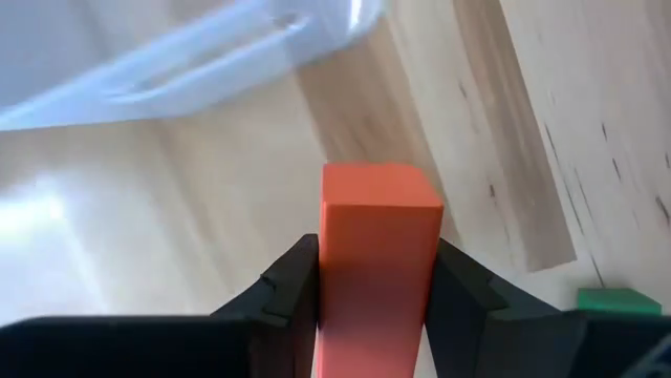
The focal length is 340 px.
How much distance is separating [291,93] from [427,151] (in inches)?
2.56

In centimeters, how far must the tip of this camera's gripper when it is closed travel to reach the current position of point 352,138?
6.0

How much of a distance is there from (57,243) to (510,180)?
0.225 metres

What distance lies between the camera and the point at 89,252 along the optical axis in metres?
0.173

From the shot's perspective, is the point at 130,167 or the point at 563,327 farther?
the point at 130,167

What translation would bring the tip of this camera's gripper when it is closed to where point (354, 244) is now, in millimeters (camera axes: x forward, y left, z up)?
(-27, 6, 7)

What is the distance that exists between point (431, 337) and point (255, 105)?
4.66 inches

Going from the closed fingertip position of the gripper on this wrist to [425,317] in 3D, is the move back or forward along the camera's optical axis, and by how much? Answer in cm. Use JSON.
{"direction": "back", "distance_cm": 1.9}

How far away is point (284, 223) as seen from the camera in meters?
0.160

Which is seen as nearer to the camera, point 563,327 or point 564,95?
point 563,327

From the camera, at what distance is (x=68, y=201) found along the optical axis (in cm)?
17.0

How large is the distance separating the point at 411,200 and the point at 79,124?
16.9 cm

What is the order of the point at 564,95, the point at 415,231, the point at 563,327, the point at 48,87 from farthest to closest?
the point at 48,87
the point at 564,95
the point at 415,231
the point at 563,327

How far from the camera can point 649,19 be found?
0.133 metres

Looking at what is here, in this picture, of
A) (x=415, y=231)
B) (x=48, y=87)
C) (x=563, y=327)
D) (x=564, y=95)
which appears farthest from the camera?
(x=48, y=87)

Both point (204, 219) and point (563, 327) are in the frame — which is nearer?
point (563, 327)

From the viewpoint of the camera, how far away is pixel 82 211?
0.170 m

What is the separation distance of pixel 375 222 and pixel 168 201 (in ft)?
0.408

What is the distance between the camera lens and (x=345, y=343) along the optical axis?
9.2 centimetres

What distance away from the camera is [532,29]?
0.137 meters

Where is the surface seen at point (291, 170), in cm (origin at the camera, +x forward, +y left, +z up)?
(15.6, 2.1, 1.0)

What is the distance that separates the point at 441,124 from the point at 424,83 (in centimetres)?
1.9

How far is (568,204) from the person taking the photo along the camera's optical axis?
14.6 centimetres

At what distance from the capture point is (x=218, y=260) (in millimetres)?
167

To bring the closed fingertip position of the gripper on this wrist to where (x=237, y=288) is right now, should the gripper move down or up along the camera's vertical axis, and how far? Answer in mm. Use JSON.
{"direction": "down", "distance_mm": 28}

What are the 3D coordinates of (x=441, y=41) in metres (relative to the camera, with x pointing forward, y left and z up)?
(0.141, -0.043, 0.063)

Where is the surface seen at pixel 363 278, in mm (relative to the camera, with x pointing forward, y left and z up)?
(86, -6, -22)
